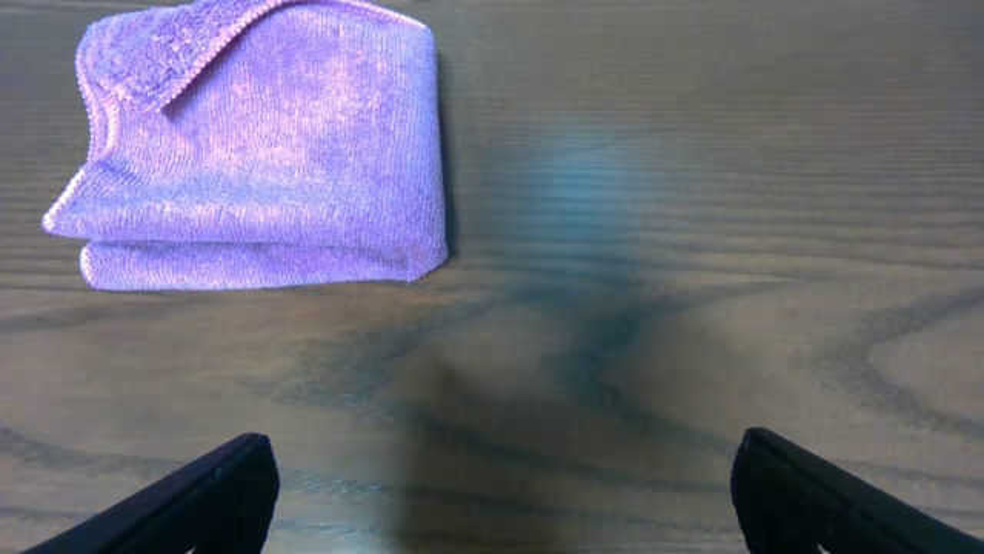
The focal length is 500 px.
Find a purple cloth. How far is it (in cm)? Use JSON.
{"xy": [254, 183], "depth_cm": 19.7}
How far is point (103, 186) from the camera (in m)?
0.19
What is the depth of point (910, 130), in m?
0.25
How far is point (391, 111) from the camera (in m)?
0.20
